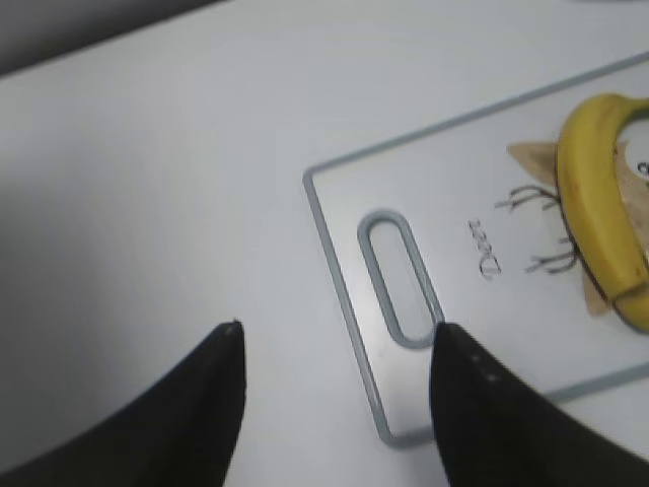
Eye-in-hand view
### Does pixel x=533, y=364 appear closer to the camera than pixel x=420, y=130 in this picture?
yes

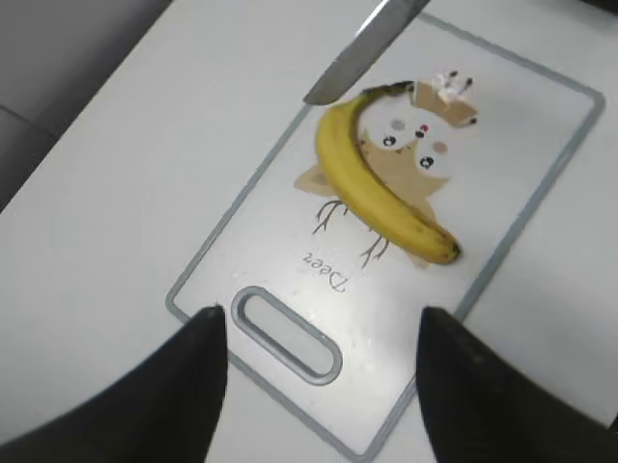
### Does pixel x=374, y=300 appear closer to the camera than pixel x=200, y=179 in this picture?
yes

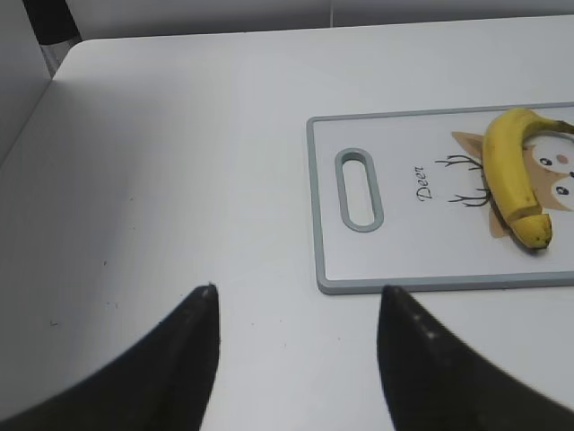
### Does pixel x=230, y=142 appear closer to the camera than pixel x=121, y=50 in this picture?
yes

